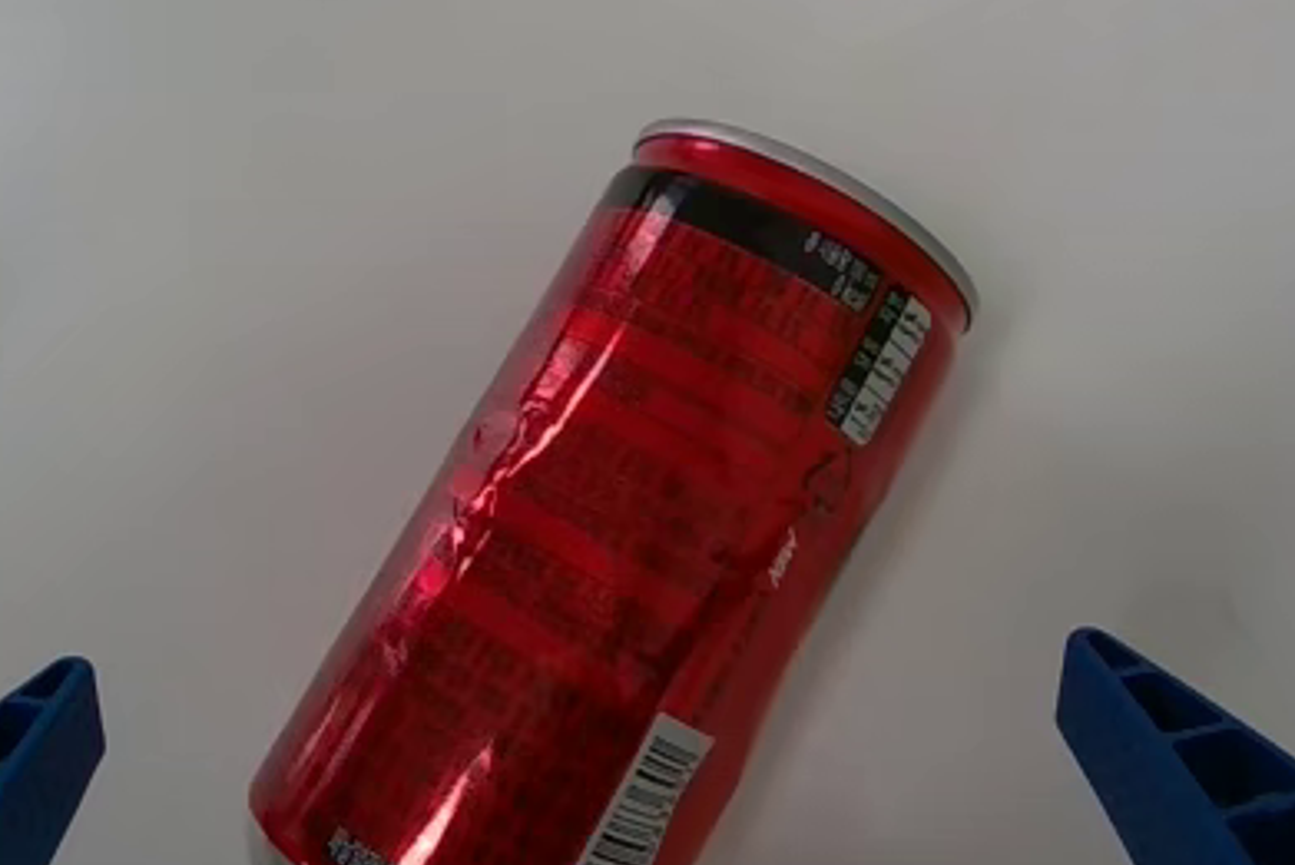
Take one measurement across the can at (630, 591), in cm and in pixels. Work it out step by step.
Actual span ≈ 4.8 cm
Edge pixels: (433, 484), (782, 674)
Span in pixels = √((782 - 433)² + (674 - 484)²) = 397 px
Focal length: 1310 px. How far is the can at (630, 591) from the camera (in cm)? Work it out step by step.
Distance from the camera = focal length × actual span / span in pixels = 1310 × 4.8 / 397 = 15.8 cm
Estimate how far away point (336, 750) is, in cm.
14.8
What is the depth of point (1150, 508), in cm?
18.5
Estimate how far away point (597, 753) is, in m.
0.143
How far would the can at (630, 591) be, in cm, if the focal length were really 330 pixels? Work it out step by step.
Distance from the camera = focal length × actual span / span in pixels = 330 × 4.8 / 397 = 4.0 cm
